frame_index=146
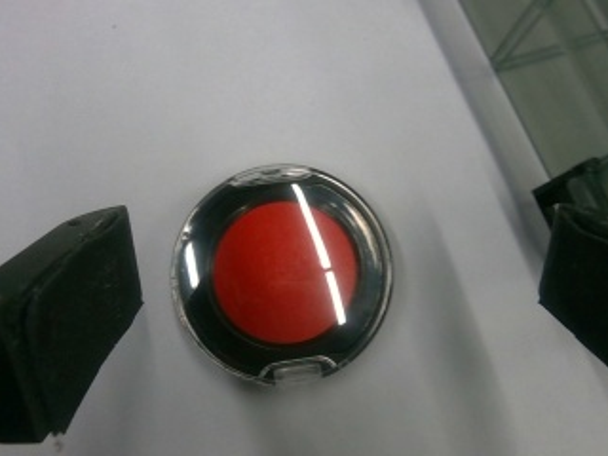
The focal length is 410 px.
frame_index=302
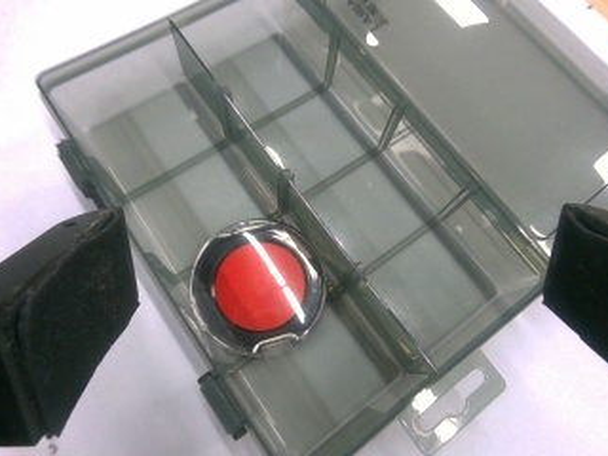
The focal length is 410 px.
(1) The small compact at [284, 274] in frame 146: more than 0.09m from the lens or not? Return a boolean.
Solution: true
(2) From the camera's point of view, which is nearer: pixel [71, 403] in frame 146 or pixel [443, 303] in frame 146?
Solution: pixel [71, 403] in frame 146
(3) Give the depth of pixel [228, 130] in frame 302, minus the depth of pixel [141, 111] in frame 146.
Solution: 0.075m
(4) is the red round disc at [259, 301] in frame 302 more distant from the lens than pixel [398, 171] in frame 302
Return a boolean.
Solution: false
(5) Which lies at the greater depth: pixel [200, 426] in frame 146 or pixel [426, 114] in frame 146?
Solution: pixel [426, 114] in frame 146
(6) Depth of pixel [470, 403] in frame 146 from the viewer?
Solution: approx. 0.114m
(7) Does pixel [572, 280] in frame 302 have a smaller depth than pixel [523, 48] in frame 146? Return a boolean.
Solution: true
